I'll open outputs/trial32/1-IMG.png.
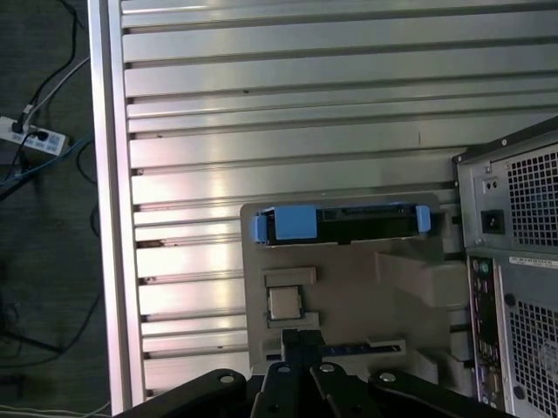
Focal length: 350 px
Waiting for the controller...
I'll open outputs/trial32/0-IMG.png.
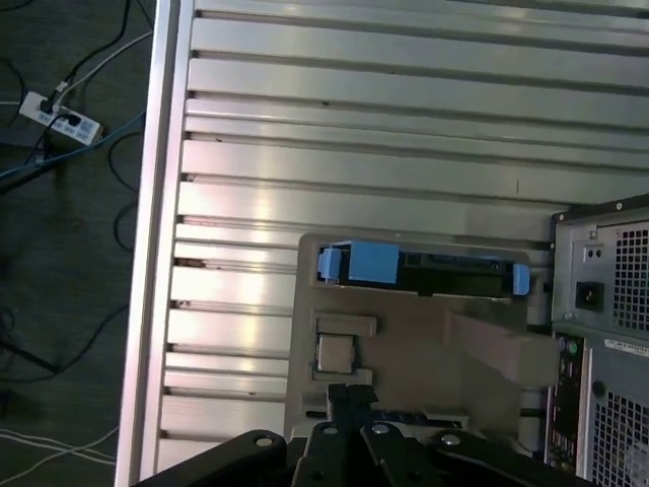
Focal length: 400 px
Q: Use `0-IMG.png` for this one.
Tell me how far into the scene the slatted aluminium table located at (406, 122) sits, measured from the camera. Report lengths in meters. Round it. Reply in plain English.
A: Looks like 0.39m.
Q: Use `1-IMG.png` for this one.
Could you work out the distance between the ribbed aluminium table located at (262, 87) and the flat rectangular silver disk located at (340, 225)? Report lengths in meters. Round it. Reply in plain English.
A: About 0.23m, straight-line.
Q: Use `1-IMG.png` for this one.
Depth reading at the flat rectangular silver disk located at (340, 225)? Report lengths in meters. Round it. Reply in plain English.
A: The flat rectangular silver disk located at (340, 225) sits about 0.22m away.
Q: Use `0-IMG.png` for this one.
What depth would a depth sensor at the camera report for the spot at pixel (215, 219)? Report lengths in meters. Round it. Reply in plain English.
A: About 0.38m.
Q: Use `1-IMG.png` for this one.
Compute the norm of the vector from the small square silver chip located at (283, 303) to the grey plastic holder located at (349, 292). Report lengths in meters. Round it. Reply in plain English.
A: Approximately 0.07m.
